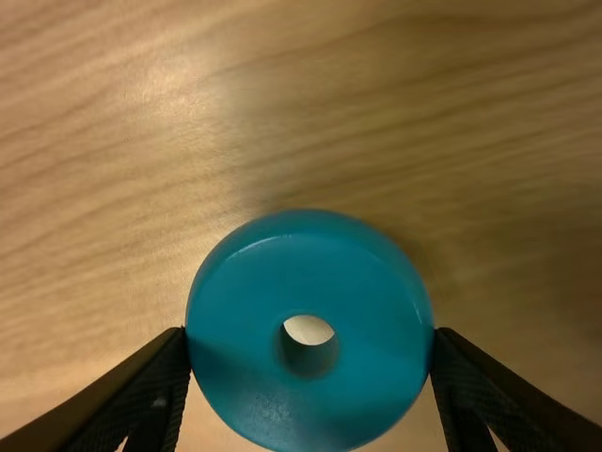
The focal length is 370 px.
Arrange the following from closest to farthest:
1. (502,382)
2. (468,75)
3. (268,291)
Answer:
1. (502,382)
2. (268,291)
3. (468,75)

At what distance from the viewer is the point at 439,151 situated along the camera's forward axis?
0.397ft

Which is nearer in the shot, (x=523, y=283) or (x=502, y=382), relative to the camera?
(x=502, y=382)

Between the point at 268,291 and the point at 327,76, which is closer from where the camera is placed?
the point at 268,291

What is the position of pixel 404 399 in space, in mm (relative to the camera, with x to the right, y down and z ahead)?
(23, 40, 84)

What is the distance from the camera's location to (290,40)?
0.389 ft

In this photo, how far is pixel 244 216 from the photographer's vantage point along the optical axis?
0.130 metres

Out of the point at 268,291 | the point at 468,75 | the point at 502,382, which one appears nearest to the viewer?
the point at 502,382

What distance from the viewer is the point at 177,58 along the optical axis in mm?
123

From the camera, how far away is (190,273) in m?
0.135

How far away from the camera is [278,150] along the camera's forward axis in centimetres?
12.5

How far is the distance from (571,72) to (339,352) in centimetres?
11.2

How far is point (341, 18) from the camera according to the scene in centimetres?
11.6

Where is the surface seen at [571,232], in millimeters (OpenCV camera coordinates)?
(90, 3, 122)

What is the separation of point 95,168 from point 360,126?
9.5 cm

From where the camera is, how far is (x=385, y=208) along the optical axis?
0.126m

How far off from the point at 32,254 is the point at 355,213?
0.123 m

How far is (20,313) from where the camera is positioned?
0.144 m

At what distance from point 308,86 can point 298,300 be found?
2.88 inches

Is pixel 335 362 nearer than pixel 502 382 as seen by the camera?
No

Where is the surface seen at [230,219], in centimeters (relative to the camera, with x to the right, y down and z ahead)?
(-2.6, -0.2, 13.0)

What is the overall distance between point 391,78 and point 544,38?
0.156 ft

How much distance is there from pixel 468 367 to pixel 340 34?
0.102 metres
